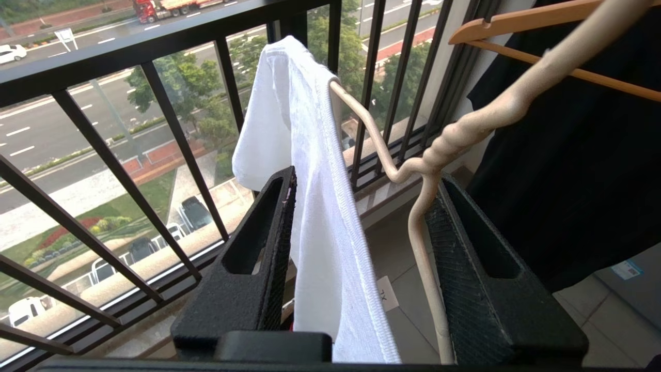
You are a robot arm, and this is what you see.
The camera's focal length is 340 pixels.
Q: How far into the scene is the spot at (425,312), counting from the camera? Tell me briefly.
A: The estimated depth of the spot at (425,312) from the camera is 150 centimetres.
